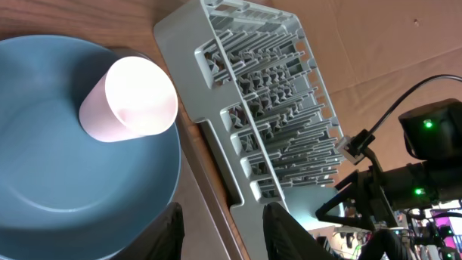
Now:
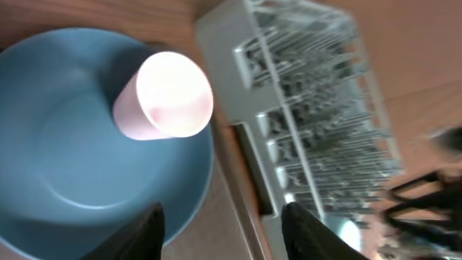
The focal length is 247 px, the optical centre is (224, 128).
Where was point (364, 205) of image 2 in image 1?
[320, 186]
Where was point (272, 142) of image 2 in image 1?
[234, 136]
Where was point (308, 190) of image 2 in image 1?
[269, 178]
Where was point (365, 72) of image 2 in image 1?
[314, 69]
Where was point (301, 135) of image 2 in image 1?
[260, 128]
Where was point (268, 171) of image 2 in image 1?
[233, 164]
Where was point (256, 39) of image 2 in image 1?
[214, 41]
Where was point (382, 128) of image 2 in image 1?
[331, 118]
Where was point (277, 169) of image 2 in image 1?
[241, 160]
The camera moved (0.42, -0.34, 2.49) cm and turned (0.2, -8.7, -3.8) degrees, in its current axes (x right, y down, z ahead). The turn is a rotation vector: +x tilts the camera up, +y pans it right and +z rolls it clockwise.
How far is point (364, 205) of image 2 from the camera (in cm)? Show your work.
Same point in image 1: (320, 186)
Lens distortion: small
Corrected for the turn = (320, 186) rotated by (-0.2, 8.7, 3.8) degrees = (362, 199)
Shift in y = 199 − 205 = -6 px, too small to triangulate
Depth ≈ 55.4 cm
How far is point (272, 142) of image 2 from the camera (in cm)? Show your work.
Same point in image 1: (234, 136)
Lens distortion: small
Corrected for the turn = (234, 136) rotated by (-0.2, 8.7, 3.8) degrees = (271, 139)
Shift in y = 139 − 142 = -3 px, too small to triangulate
Depth ≈ 34.3 cm
